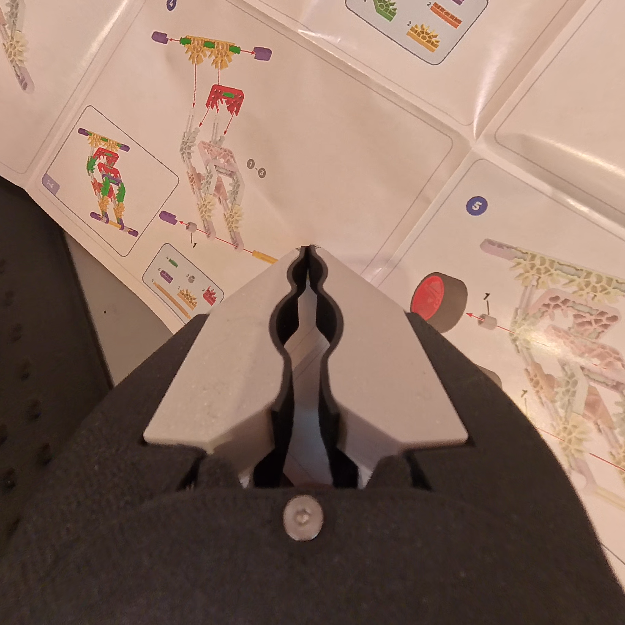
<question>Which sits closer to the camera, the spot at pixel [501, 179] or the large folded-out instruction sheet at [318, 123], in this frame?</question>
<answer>the spot at pixel [501, 179]</answer>
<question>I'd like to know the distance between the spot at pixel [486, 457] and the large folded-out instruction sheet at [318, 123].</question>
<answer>5.8 inches</answer>
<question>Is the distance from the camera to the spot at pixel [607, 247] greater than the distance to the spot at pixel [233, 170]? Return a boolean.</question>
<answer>false</answer>
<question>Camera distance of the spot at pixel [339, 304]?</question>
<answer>3.9 inches</answer>
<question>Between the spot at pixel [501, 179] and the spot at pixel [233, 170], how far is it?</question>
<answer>4.8 inches</answer>
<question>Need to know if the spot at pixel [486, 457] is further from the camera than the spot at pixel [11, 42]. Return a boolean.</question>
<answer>false</answer>
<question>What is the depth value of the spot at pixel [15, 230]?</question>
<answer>7.8 inches</answer>
